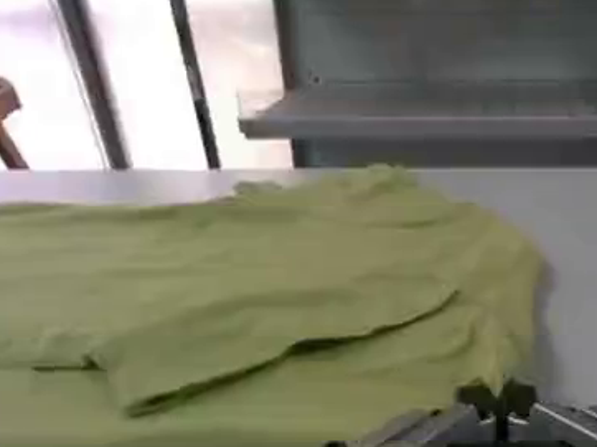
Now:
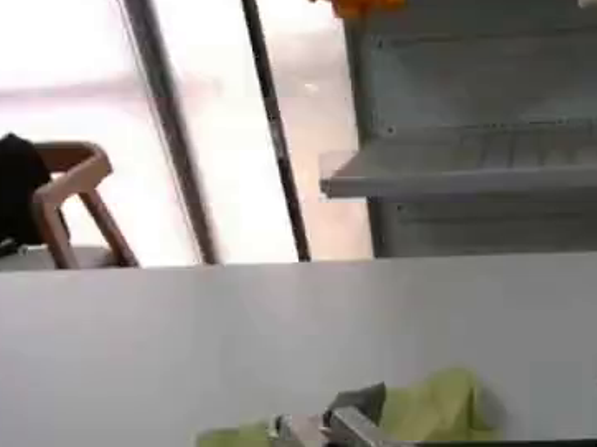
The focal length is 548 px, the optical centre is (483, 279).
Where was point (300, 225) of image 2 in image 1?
[217, 162]
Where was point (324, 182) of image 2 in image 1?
[242, 121]
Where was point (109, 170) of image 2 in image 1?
[17, 104]
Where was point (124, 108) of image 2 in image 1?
[34, 40]
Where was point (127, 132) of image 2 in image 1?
[38, 67]
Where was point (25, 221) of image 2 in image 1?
out of view
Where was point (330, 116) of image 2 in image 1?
[258, 63]
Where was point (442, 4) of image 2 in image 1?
out of view
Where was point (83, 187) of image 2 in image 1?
out of view
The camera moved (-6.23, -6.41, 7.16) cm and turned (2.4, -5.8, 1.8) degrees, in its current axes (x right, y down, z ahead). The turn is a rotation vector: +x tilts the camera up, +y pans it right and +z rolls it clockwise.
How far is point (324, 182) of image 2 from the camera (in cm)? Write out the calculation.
Match in image 1: (242, 121)
Lens distortion: small
With the camera's turn undone = (242, 121) rotated by (-2.4, 5.8, -1.8) degrees = (304, 157)
Disparity in y = 157 - 182 = -25 px
Pixels from centre = 157 - 279 = -122 px
Depth = (focal length * move down - pixels from centre * move ahead) / disparity = (548 * (-6.41) - (-122) * 7.16) / (-25) = (-3512.68 - (-873.52)) / (-25) = -2639.16 / (-25) = 105.6 cm
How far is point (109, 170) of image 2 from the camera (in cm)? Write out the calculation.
Match in image 1: (17, 104)
Lens distortion: too large to triangulate
Depth by eye: about 145.4 cm
